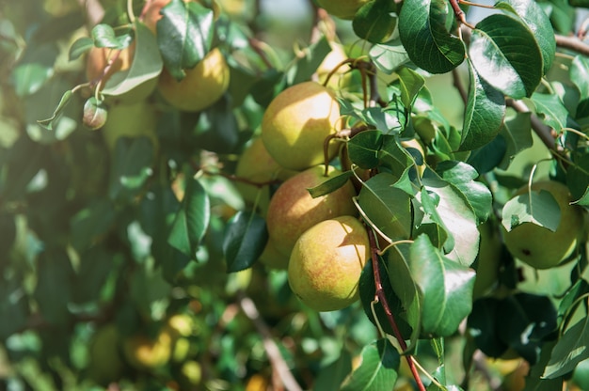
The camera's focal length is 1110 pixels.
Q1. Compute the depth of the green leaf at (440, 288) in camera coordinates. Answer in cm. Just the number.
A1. 68.5

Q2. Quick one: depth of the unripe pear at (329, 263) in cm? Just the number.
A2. 77.4

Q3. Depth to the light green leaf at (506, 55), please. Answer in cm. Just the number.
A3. 76.1

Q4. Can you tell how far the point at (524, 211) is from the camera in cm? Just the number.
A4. 83.7

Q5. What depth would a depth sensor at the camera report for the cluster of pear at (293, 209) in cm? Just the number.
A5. 84.5

